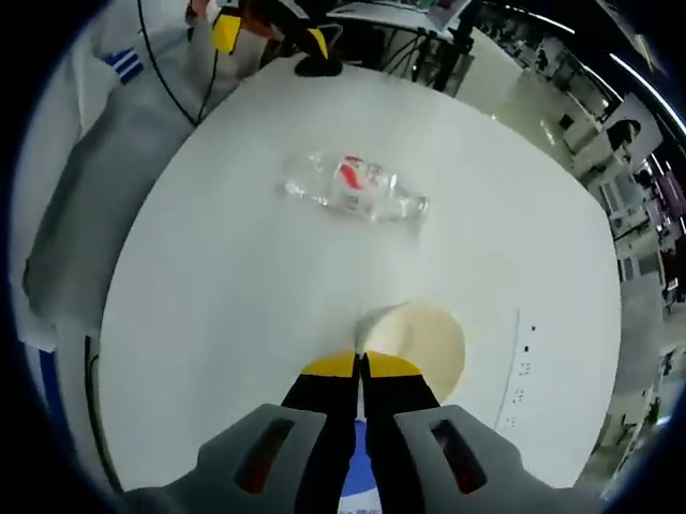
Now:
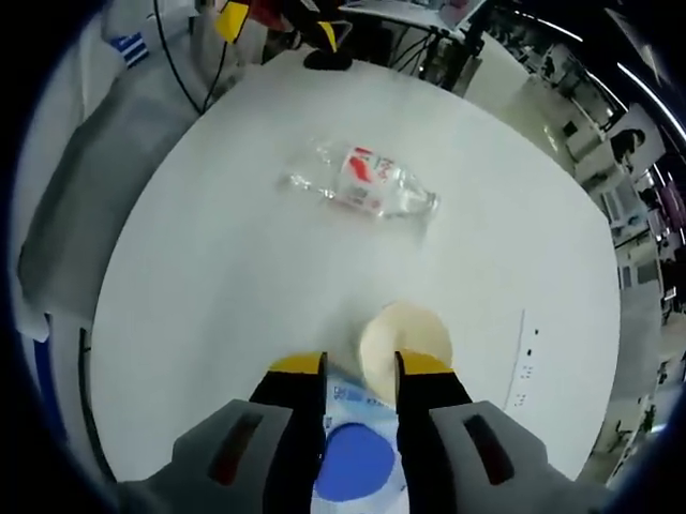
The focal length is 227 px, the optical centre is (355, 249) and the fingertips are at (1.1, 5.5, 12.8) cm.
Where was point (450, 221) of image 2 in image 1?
[446, 221]
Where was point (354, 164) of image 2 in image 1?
[345, 172]
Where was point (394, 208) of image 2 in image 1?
[387, 212]
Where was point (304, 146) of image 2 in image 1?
[299, 153]
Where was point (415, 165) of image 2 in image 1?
[408, 168]
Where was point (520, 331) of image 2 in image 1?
[516, 328]
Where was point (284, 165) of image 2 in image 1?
[280, 173]
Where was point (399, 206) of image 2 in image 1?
[392, 209]
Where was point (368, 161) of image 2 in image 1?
[358, 168]
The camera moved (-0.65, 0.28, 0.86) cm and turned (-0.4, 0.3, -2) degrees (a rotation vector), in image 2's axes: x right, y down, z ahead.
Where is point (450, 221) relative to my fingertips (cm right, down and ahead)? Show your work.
In image 1: (446, 221)
Lens distortion: small
Without the rotation = (446, 221) rotated by (0.4, -0.3, 2) degrees = (446, 223)
Parallax in x = 446 - 450 = -4 px, too small to triangulate
Depth by eye: about 27.0 cm
Right of the camera: about 12.1 cm
Down from the camera: about -3.6 cm
From the fingertips = (right, down, depth) - fingertips = (12.1, -3.6, 27.0) - (1.1, 5.5, 12.8) = (11.0, -9.1, 14.2) cm
Between the fingers? no
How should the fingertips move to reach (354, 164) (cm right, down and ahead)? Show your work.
In image 1: (345, 172)
Lens distortion: small
Without the rotation = (345, 172) rotated by (0.4, -0.3, 2) degrees = (347, 170)
Parallax in x = 347 - 354 = -7 px, too small to triangulate
Depth by eye: about 20.5 cm
Right of the camera: about -0.1 cm
Down from the camera: about -8.1 cm
From the fingertips = (right, down, depth) - fingertips = (-0.1, -8.1, 20.5) - (1.1, 5.5, 12.8) = (-1.2, -13.6, 7.7) cm
Between the fingers? no
